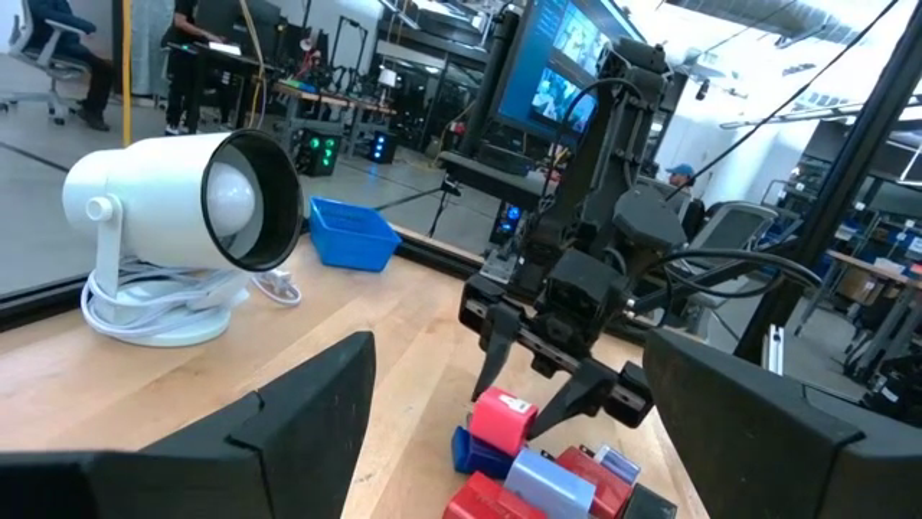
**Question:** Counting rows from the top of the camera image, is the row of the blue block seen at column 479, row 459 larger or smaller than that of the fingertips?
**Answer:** Larger

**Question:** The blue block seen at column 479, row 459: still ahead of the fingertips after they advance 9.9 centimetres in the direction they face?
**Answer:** Yes

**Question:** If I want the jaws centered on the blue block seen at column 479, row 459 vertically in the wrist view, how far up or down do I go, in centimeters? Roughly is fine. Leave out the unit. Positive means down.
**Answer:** 19

